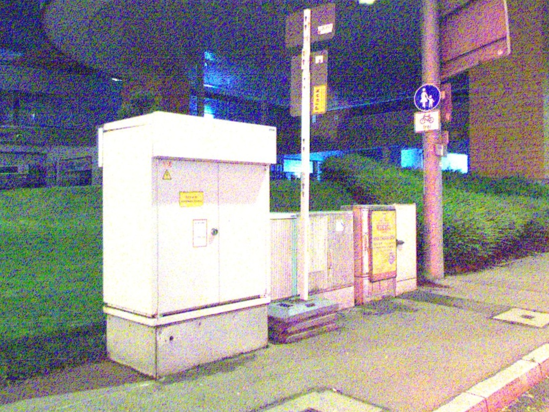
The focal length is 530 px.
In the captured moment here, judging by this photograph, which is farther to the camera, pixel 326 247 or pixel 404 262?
pixel 404 262

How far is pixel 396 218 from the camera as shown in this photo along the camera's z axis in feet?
23.7

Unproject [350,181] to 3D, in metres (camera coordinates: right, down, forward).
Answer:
(2.11, -0.66, 15.28)

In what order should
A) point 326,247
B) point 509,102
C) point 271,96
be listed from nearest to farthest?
point 326,247
point 509,102
point 271,96

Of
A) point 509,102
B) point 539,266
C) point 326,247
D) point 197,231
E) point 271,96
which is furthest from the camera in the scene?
point 271,96

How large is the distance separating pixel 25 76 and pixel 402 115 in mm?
34056

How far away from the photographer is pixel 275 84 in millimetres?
48983

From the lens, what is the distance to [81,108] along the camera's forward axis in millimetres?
50460

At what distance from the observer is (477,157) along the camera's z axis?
89.4 feet

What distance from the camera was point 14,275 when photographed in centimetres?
564

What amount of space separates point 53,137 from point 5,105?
38.7 feet

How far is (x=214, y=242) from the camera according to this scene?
427cm

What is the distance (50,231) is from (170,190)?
4831mm

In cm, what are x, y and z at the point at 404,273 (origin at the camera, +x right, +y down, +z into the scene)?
(173, 87, 745)

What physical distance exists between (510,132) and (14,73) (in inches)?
1624

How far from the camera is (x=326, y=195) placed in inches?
547

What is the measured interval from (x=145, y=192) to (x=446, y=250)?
22.4ft

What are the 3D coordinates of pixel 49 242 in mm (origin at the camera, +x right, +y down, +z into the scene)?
(-3182, 496, 7193)

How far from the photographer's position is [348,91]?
5333cm

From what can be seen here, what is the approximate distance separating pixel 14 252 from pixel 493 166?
2464cm

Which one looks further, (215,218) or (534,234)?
(534,234)

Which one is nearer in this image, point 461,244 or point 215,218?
point 215,218

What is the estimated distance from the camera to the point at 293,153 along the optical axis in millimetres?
58401
